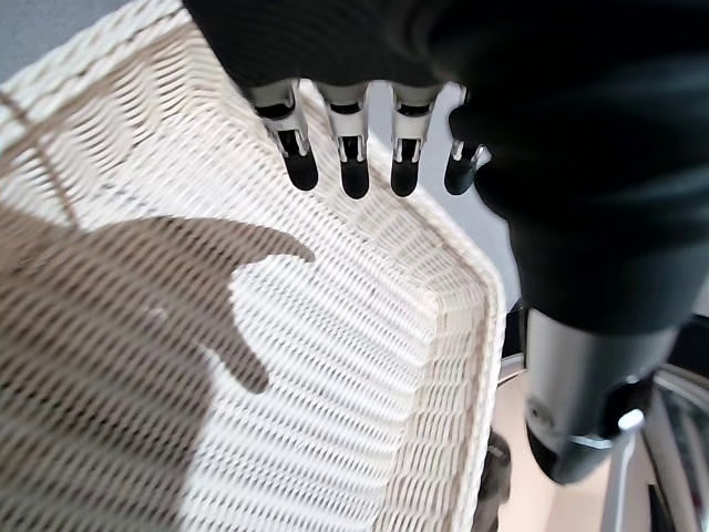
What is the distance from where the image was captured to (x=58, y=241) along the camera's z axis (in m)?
0.175

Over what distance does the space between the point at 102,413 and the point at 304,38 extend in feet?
0.654

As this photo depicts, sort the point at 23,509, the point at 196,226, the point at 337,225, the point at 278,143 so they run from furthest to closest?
the point at 337,225
the point at 196,226
the point at 23,509
the point at 278,143

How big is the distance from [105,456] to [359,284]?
0.188m

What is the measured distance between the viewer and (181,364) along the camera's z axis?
0.664 ft

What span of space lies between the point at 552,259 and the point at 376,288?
0.233 meters

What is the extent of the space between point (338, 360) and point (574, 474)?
191mm

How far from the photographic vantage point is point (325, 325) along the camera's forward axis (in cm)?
26.0

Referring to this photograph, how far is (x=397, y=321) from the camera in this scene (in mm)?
301

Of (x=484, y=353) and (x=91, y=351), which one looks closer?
(x=91, y=351)

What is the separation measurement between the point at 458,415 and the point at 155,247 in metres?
0.240

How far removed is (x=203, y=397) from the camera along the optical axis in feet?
0.681

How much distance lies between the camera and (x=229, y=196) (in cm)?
22.9

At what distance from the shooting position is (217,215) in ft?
0.736

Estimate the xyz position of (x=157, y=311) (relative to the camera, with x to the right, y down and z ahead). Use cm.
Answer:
(-11.6, 1.5, 19.8)

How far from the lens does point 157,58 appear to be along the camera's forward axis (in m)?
0.188

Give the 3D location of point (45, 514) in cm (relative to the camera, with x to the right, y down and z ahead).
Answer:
(-14.6, 10.6, 15.7)

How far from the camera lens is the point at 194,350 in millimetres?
208

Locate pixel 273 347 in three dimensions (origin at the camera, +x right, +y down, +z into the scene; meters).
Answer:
(-0.061, 0.042, 0.235)

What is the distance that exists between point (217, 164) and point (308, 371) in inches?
6.01

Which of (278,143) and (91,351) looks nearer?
(278,143)

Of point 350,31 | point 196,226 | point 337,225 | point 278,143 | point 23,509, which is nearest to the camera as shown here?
point 350,31

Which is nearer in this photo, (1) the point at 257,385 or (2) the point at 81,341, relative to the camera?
(2) the point at 81,341
